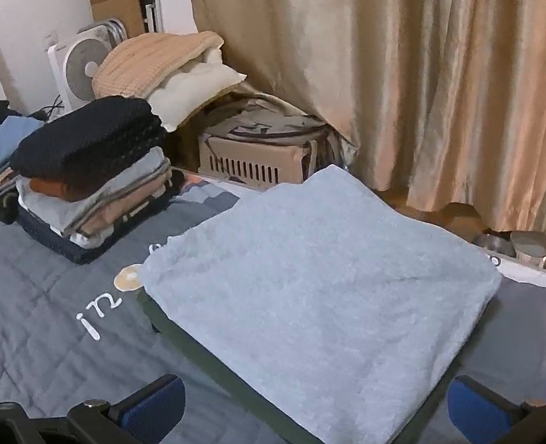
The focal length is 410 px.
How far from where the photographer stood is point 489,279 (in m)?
0.365

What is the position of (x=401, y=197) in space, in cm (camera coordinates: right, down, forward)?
(39.8, -8.2, 124.0)

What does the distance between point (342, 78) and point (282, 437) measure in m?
1.016

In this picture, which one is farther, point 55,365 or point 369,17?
point 369,17

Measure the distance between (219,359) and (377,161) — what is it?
3.040 feet

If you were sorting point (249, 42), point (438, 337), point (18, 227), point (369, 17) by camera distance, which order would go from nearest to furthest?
point (438, 337)
point (18, 227)
point (369, 17)
point (249, 42)

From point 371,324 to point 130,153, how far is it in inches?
20.71

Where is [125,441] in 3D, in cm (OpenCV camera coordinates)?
(-3.1, 4.3, 7.1)

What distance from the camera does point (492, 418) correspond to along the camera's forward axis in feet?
0.290

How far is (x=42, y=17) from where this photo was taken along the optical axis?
4.681 feet

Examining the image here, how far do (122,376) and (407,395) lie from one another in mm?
322

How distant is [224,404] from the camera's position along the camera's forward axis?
39.4cm

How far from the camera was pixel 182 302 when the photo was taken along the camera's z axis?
0.416 meters

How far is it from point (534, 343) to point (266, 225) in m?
0.346

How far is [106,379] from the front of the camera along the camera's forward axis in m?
0.436

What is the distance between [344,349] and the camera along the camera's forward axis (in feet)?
1.158

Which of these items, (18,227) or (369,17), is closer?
(18,227)

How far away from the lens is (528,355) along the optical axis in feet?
1.258

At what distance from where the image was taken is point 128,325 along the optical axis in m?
0.502

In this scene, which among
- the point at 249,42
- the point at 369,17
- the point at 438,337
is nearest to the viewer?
the point at 438,337

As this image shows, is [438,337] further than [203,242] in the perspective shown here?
No

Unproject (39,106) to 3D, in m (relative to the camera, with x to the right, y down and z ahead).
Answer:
(-1.049, -0.543, 1.578)

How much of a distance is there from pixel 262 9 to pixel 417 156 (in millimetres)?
666
